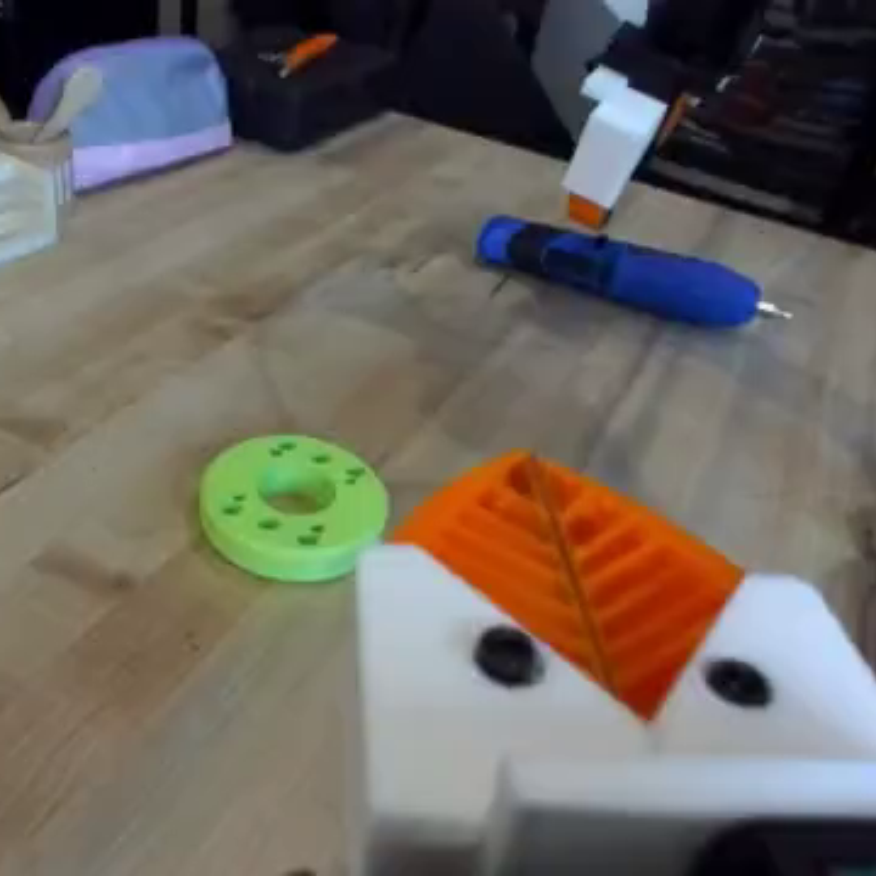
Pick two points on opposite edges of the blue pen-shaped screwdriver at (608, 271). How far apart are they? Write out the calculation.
Real span: about 24.6 cm
Edges: (478, 241), (786, 312)
Span in the image = sqrt((786 - 478)^2 + (312 - 241)^2) = 316 px
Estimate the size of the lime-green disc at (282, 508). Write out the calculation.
Real span: about 8.8 cm
Edges: (200, 508), (388, 508)
Span in the image = 388 - 200 = 188 px
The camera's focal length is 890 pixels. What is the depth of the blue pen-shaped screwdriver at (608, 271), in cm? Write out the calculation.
Depth = focal length * real span / span in the image = 890 * 24.6 / 316 = 69.3 cm
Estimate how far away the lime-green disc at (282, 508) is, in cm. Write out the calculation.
Depth = focal length * real span / span in the image = 890 * 8.8 / 188 = 41.7 cm
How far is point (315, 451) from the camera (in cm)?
44.8
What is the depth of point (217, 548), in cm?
40.5
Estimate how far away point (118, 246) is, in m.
0.662
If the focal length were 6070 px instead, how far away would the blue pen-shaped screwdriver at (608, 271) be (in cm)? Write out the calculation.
Depth = focal length * real span / span in the image = 6070 * 24.6 / 316 = 472.5 cm
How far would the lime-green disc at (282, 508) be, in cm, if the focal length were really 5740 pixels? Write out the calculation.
Depth = focal length * real span / span in the image = 5740 * 8.8 / 188 = 268.7 cm
